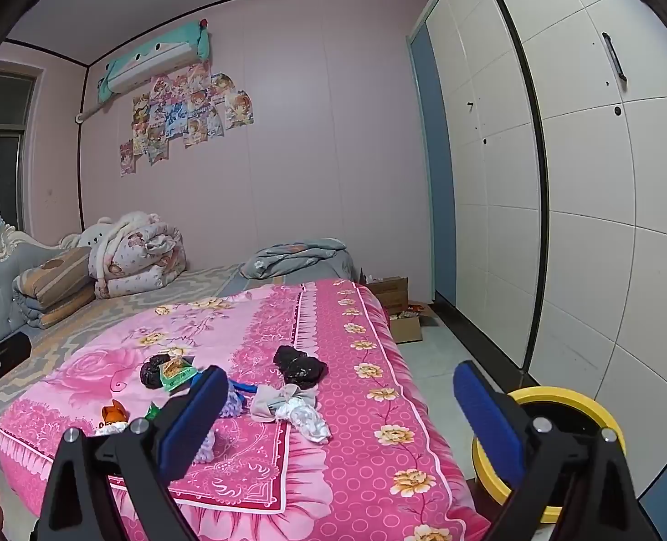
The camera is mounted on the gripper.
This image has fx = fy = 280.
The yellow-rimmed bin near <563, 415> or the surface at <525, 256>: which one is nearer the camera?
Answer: yellow-rimmed bin near <563, 415>
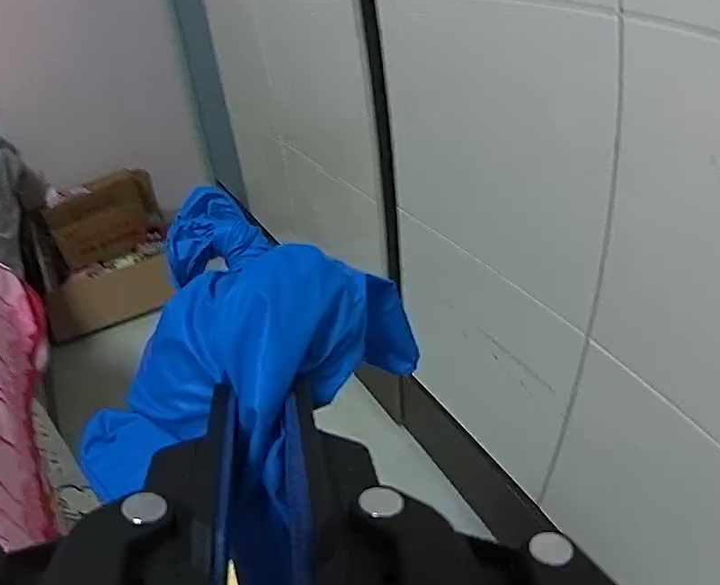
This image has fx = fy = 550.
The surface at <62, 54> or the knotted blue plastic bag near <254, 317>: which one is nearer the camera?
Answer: knotted blue plastic bag near <254, 317>
